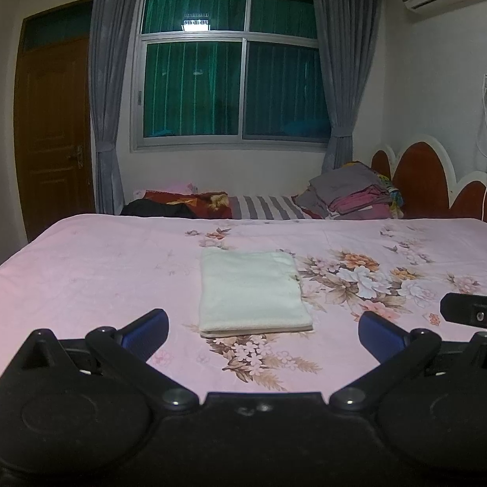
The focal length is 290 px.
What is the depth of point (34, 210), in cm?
194.9
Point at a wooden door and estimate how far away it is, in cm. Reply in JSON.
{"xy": [55, 133], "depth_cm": 177.2}
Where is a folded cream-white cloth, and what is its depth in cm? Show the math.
Pixel: (252, 292)
Edge pixels: (200, 292), (301, 292)
Size in pixels = 301 - 200 = 101 px
True size: about 17.1 cm
Distance from the camera = focal length * true size / size in pixels = 290 * 17.1 / 101 = 49.1 cm
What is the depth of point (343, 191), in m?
1.82
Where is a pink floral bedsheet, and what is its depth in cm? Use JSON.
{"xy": [88, 274], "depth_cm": 52.7}
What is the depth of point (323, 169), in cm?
228.0
